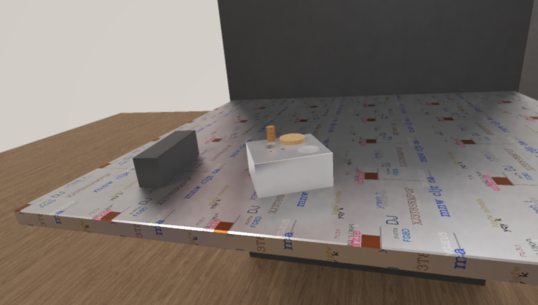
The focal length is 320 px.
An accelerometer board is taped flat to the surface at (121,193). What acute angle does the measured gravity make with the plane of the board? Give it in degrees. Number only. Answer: 90
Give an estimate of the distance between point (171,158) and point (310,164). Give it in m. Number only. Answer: 0.282
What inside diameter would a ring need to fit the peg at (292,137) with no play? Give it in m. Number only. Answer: 0.048
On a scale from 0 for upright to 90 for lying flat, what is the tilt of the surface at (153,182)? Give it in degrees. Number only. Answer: 0
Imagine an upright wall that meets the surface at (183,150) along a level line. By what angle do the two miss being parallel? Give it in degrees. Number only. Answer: 0
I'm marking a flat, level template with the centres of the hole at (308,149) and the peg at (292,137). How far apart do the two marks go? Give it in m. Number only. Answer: 0.058
